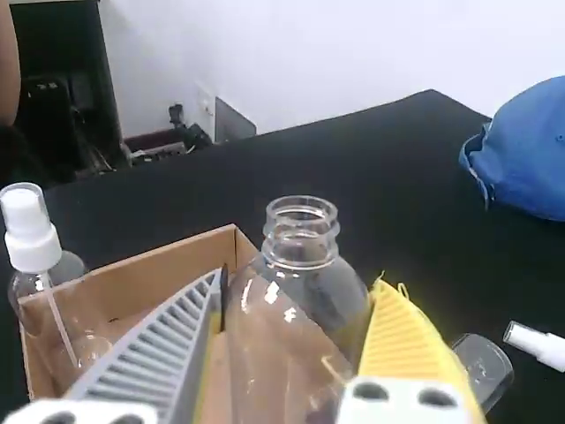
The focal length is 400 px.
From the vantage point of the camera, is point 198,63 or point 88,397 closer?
point 88,397

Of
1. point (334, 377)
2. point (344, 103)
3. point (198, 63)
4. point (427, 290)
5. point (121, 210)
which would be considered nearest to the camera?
point (334, 377)

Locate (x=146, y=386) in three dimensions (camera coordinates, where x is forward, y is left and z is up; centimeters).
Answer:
(8.0, 2.5, -3.6)

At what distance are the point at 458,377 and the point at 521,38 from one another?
2.008 ft

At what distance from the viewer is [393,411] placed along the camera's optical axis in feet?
0.231

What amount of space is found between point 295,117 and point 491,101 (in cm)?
48.8

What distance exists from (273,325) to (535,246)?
38.9 cm

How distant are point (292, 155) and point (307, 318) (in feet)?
1.411

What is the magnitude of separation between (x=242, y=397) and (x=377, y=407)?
55 millimetres

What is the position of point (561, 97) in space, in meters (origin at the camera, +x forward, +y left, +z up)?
(0.383, -0.277, 0.104)

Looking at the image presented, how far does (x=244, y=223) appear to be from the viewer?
0.414 metres

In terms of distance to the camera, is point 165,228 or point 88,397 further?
point 165,228

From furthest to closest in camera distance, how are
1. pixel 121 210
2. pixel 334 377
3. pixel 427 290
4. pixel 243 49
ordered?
pixel 243 49 → pixel 121 210 → pixel 427 290 → pixel 334 377

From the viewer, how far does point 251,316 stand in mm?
109

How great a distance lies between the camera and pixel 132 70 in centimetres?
145.8

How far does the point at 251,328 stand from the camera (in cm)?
10.9

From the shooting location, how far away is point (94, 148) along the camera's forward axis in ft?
4.921

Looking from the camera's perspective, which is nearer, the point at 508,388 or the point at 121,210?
the point at 508,388

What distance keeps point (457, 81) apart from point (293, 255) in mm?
639

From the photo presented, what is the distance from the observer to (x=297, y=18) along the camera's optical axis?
0.890 m

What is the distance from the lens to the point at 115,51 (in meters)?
1.410

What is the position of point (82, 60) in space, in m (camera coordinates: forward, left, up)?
(1.332, 0.625, 0.482)

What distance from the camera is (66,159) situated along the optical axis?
1.437 metres
